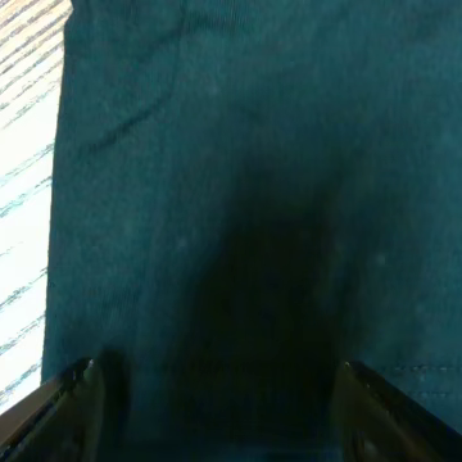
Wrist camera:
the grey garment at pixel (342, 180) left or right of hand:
Right
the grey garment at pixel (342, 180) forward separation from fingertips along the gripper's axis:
1.2 inches
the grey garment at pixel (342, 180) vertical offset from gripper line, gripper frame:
Up by 1.5 inches
